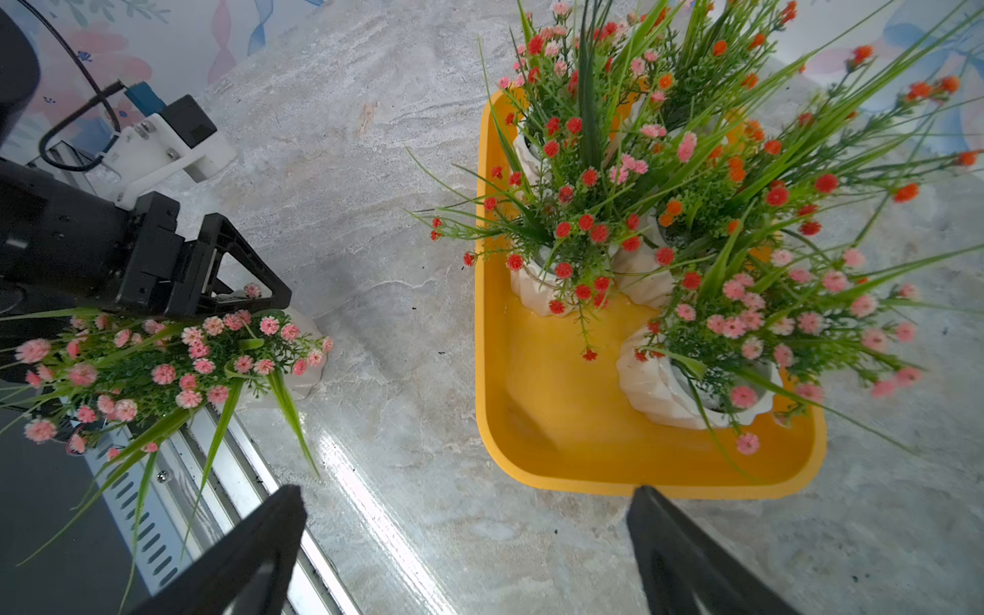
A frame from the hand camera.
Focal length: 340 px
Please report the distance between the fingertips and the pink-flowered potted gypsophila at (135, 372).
About 8.9 in
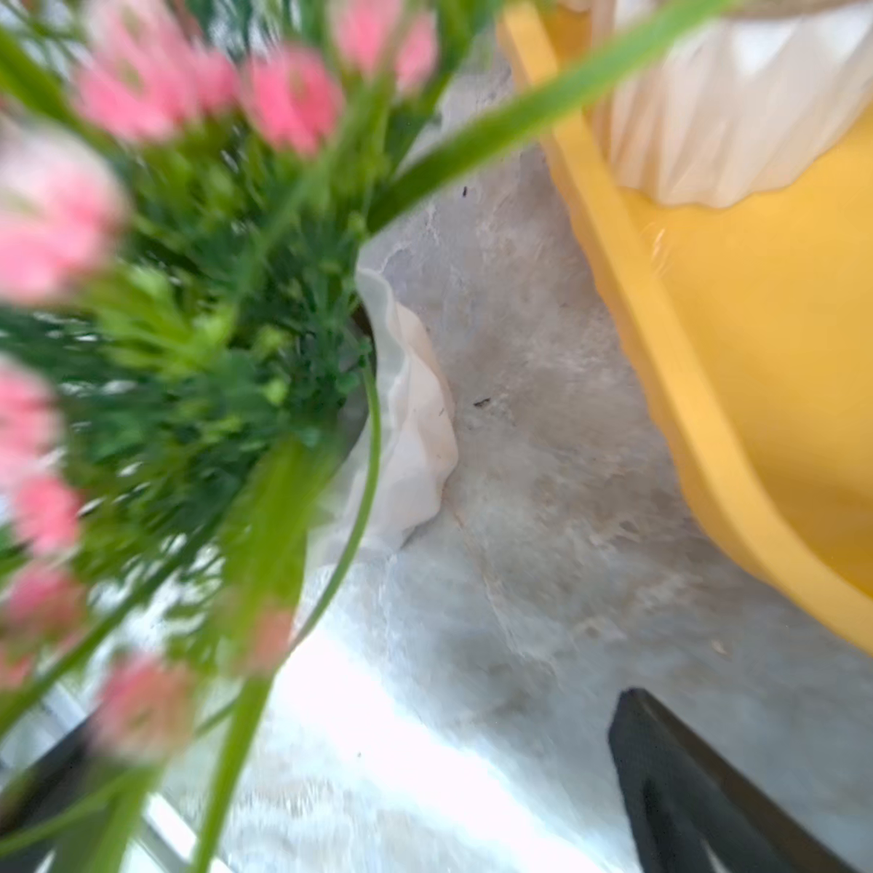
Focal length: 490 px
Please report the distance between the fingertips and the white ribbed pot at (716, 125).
About 7.3 in
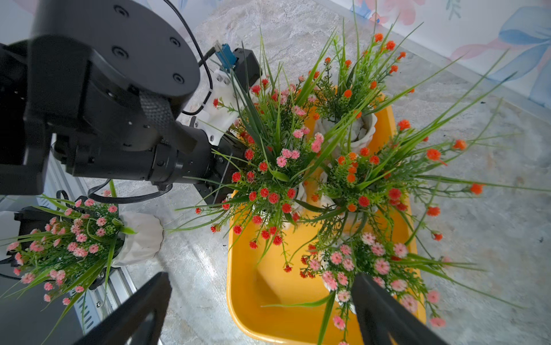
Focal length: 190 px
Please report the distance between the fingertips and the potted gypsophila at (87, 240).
About 12.7 in
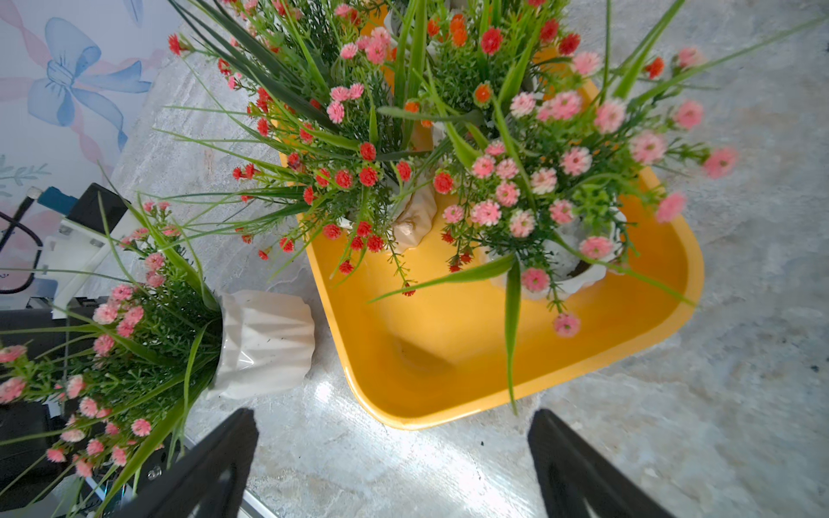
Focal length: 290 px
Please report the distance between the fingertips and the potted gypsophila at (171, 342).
About 8.7 in
